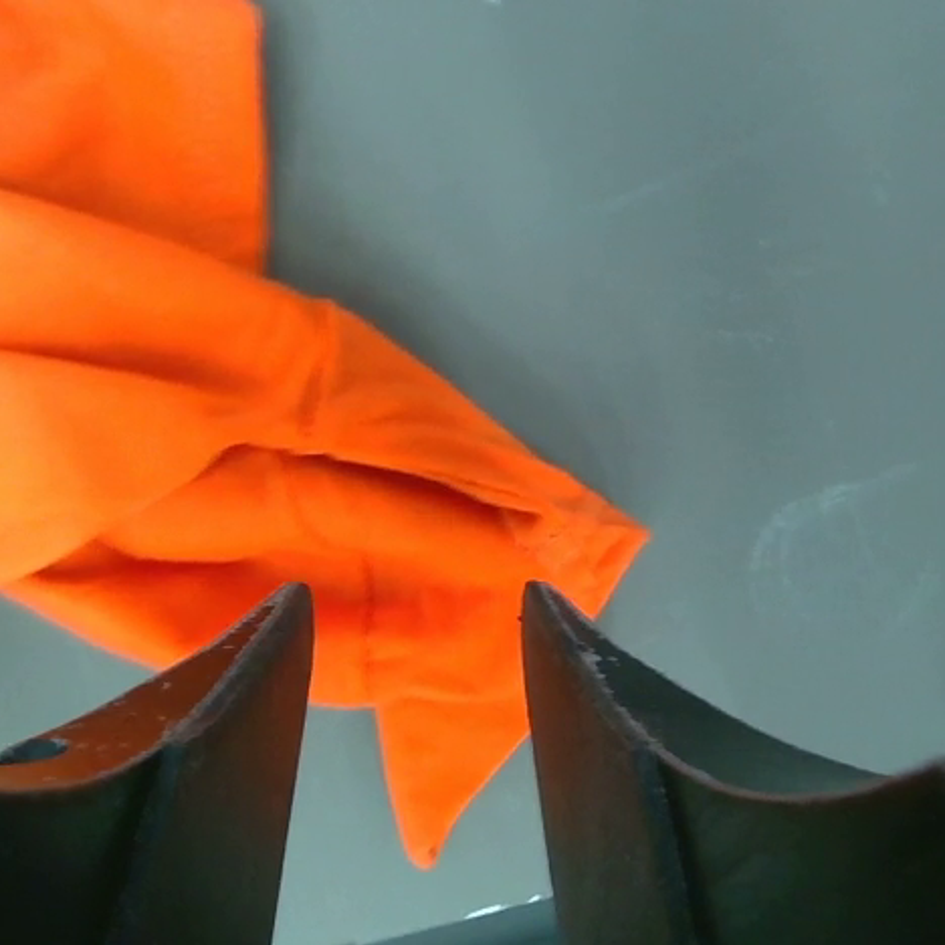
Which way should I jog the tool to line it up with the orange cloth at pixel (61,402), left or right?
left
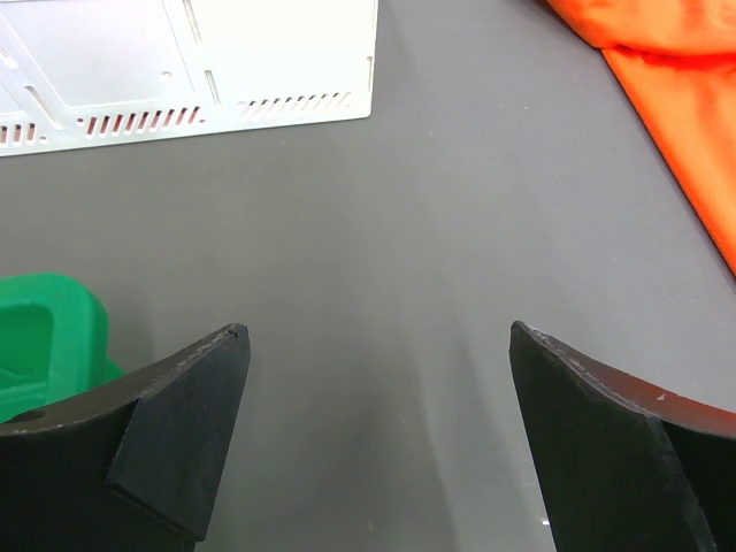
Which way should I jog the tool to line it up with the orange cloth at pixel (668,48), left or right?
right
